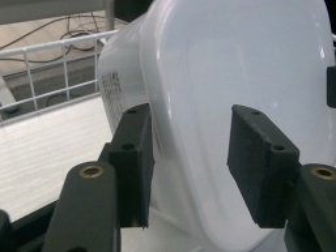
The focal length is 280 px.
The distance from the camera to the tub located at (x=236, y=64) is 138 mm.
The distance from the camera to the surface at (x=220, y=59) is 129 mm.
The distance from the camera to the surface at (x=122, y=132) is 89 mm.
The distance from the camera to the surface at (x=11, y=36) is 1845 mm.
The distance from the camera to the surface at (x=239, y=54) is 139 mm.
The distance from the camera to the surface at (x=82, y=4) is 1497 mm.
